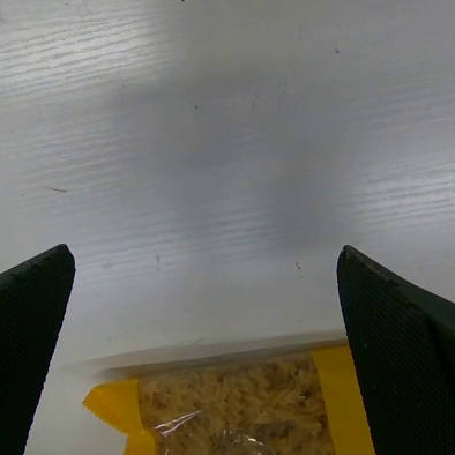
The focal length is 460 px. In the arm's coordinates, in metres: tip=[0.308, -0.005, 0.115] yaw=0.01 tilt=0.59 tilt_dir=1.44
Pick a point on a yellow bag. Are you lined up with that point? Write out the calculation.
Yellow bag: pixel (281, 414)
Where the gripper would land: (193, 175)
Offset right in the picture: about 0.050 m
Offset up in the picture: about -0.139 m
Picture right, in the arm's axes = (cos(yaw), sin(yaw)) = (cos(0.01), sin(0.01)) = (1.000, 0.010)
Picture up, in the arm's axes = (-sin(yaw), cos(yaw)) = (-0.010, 1.000)
Move = offset right * picture right + offset up * picture up = 0.050 * (1.000, 0.010) + (-0.139) * (-0.010, 1.000) = (0.051, -0.139) m
Target = tip + move = (0.308, -0.005) + (0.051, -0.139) = (0.359, -0.144) m
Distance to move = sqrt(0.051^2 + (-0.139)^2) = 0.148 m
Lined up (within 0.02 m)? 0.148 >= 0.02, so no
